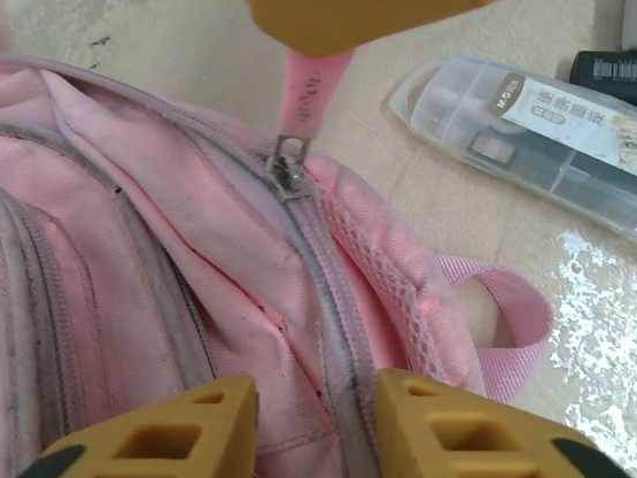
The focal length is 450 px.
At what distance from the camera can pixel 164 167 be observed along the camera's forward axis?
4.88 inches

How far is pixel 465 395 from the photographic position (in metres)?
0.079

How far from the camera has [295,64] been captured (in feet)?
0.290

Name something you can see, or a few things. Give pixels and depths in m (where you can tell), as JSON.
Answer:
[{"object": "clear pen case", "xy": [543, 144]}, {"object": "metal slider", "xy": [288, 167], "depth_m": 0.116}]

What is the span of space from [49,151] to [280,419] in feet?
0.357

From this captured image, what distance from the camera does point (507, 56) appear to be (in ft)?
0.667

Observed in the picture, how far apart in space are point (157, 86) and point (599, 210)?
0.210 meters

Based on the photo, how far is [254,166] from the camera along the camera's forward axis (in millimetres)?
120

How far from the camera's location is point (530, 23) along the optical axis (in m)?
0.207

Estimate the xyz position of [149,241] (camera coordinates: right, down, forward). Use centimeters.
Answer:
(-4.9, 0.1, 12.8)

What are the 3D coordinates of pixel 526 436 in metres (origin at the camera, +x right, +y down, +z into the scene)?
(0.030, 0.029, 0.066)

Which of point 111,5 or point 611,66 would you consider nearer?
point 611,66

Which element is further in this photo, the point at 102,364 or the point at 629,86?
the point at 629,86

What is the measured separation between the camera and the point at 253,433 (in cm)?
8.9

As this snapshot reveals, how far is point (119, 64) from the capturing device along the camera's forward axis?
0.236m

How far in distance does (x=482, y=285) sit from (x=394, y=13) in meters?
0.133

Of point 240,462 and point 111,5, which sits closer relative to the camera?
point 240,462

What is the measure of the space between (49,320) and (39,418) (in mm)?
24
